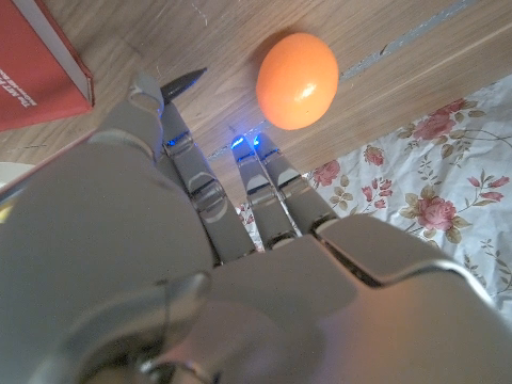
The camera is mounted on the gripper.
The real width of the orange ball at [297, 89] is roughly 69 mm.
